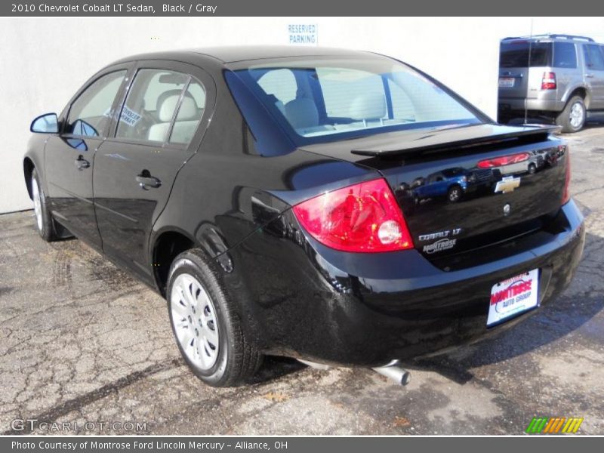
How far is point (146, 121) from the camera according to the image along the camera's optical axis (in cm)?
357

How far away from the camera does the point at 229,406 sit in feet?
9.54

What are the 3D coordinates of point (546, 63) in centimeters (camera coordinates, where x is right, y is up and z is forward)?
(458, 305, 1149)

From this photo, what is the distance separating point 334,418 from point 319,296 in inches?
29.2

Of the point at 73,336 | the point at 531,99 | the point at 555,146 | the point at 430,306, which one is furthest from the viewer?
the point at 531,99

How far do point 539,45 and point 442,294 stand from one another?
34.9 ft

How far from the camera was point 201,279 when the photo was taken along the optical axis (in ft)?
9.39

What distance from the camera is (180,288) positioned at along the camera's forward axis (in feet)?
10.3

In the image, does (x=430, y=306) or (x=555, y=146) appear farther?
(x=555, y=146)

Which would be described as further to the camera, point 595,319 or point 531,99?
point 531,99

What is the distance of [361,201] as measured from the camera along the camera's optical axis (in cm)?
234

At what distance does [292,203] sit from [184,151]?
2.98 ft

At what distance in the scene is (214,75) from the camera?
309cm

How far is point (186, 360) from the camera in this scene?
3162 mm

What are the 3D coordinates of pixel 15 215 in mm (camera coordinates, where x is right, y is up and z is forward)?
(-3098, 118, 6633)

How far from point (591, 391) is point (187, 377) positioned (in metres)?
2.00

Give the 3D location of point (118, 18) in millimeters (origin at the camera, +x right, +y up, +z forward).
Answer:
(-2055, 2325, 6855)

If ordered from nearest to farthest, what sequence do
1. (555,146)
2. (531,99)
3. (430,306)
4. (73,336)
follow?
(430,306), (555,146), (73,336), (531,99)

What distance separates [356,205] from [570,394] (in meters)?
1.50

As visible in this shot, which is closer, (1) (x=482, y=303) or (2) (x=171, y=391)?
(1) (x=482, y=303)

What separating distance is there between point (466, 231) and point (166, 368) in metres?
1.75

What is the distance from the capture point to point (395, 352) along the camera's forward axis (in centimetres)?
243

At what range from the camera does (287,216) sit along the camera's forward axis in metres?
2.42
